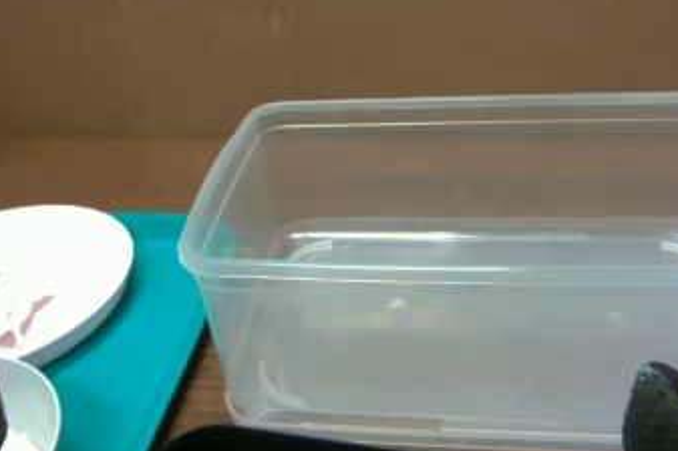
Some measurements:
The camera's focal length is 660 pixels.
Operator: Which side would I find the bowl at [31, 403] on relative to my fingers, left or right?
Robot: left
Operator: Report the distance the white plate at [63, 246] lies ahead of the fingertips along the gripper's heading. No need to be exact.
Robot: ~33 cm
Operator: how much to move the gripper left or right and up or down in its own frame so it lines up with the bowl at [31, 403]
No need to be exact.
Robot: left 13 cm, down 16 cm
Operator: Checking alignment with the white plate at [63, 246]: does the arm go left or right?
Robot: left
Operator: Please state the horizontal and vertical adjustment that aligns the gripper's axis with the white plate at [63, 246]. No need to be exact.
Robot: left 18 cm, down 18 cm
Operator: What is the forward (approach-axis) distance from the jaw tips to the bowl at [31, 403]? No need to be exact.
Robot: ~16 cm
